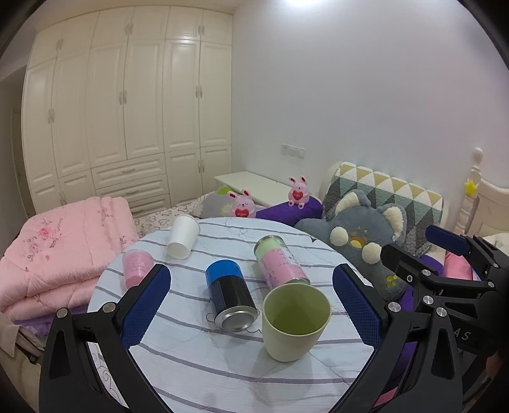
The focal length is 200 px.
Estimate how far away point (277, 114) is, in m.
1.50
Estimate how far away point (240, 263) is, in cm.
40.3
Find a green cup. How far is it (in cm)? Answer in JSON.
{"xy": [295, 321], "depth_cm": 23.6}
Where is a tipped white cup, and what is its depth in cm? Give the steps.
Position in the image: (183, 233)
Opposite edges: (170, 232), (195, 242)
Size in pixels = sqrt((195 - 170)^2 + (242 - 232)^2) = 27 px
Actual size ≈ 6.0 cm
Depth = focal length * actual size / size in pixels = 200 * 6.0 / 27 = 44.4 cm
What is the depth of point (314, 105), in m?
1.19
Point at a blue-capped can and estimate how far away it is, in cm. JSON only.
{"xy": [229, 293], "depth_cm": 25.8}
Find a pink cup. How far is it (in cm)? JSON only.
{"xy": [137, 265], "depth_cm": 30.2}
